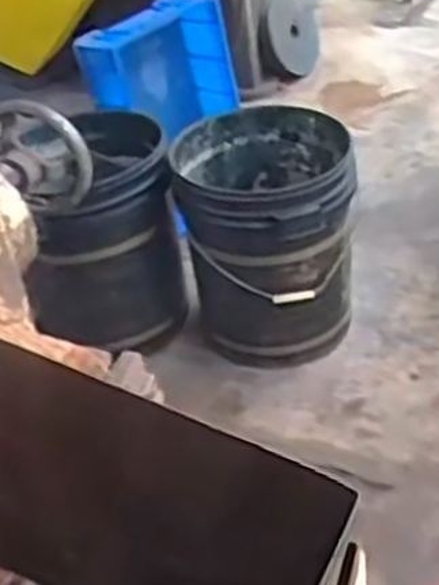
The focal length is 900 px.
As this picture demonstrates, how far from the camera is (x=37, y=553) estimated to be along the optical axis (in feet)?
1.972

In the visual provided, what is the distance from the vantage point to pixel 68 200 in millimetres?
882

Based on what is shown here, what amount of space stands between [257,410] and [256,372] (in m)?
0.151

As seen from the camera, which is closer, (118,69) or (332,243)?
(332,243)

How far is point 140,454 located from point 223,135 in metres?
1.529

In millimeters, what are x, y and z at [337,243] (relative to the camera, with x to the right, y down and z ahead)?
(236, -97, 1789)

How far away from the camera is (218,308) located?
6.063ft

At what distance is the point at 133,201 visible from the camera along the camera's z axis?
1.846 meters

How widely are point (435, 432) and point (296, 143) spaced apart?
687mm

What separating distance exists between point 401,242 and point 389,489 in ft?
2.570

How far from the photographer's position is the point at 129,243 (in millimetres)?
1879

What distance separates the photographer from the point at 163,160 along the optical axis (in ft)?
6.126

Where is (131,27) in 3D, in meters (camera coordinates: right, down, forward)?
(-0.224, -0.662, 2.216)

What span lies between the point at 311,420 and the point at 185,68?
1127 mm

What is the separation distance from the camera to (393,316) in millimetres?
2008

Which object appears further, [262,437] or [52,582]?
[262,437]

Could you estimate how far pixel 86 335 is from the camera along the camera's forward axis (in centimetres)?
184.0

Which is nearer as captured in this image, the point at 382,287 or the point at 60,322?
the point at 60,322

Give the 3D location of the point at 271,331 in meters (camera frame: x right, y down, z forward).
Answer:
(0.106, 0.079, 1.860)

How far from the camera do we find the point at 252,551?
52.1cm

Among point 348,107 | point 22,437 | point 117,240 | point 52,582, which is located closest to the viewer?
point 22,437

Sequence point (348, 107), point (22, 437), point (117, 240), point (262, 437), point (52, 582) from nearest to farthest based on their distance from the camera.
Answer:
point (22, 437), point (52, 582), point (262, 437), point (117, 240), point (348, 107)

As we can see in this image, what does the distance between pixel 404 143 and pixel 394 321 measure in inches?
33.81
